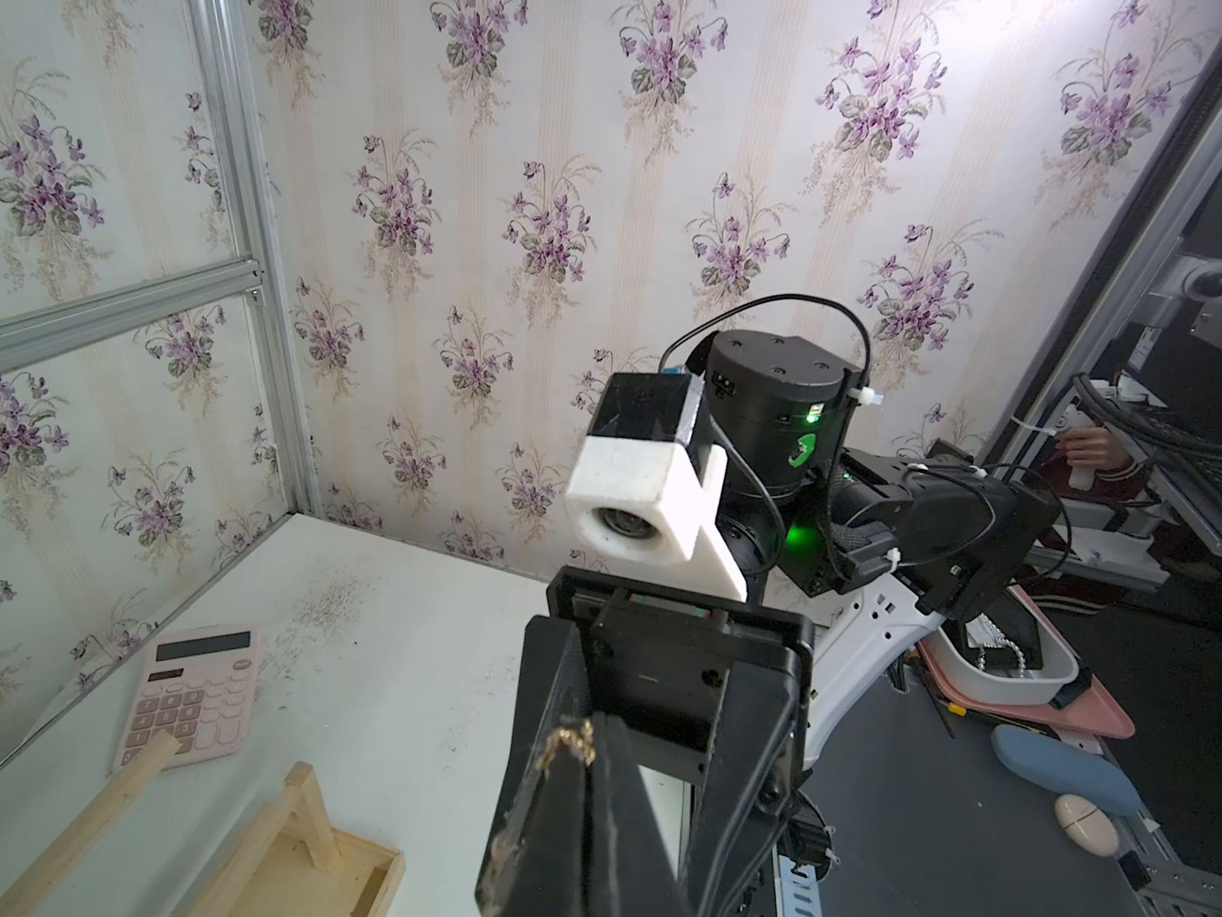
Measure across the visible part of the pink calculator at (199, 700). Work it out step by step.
Physical span ≈ 12.8 cm
Endpoints: (136, 692), (251, 707)
Span in the image = √((251 − 136)² + (707 − 692)²) = 116 px
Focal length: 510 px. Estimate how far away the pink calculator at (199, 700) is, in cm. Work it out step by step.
Depth = focal length × physical span ÷ span in the image = 510 × 12.8 ÷ 116 = 56.3 cm
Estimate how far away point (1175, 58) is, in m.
0.468
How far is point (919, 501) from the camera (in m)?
0.304
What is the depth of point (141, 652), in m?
0.650
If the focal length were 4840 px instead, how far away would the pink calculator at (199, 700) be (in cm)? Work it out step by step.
Depth = focal length × physical span ÷ span in the image = 4840 × 12.8 ÷ 116 = 534.1 cm
